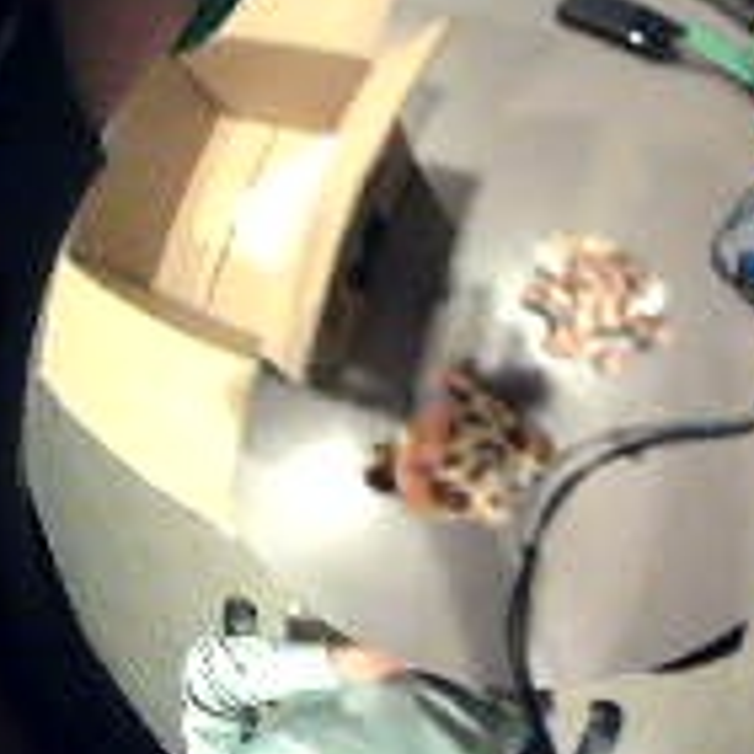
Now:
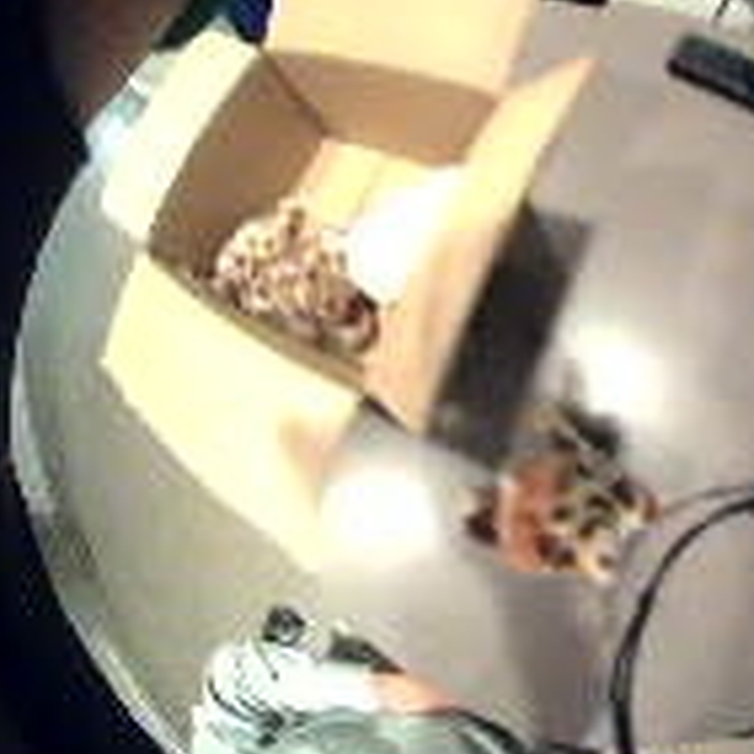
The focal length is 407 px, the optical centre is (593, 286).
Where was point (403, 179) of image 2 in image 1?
[289, 148]
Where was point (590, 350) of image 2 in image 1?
[482, 302]
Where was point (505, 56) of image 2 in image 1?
[377, 20]
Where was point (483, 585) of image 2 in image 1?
[403, 536]
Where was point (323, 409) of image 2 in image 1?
[226, 379]
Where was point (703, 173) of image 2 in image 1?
[590, 123]
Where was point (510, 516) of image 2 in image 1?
[406, 465]
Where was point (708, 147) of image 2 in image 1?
[596, 96]
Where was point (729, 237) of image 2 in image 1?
[616, 185]
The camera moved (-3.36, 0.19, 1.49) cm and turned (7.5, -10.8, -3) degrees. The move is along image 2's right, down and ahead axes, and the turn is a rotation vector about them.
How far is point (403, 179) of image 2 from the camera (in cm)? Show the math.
Match in image 1: (289, 148)
Lens distortion: too large to triangulate
Estimated depth ≈ 40.1 cm
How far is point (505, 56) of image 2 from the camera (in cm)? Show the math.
Match in image 1: (377, 20)
Lens distortion: too large to triangulate
Estimated depth ≈ 24.8 cm
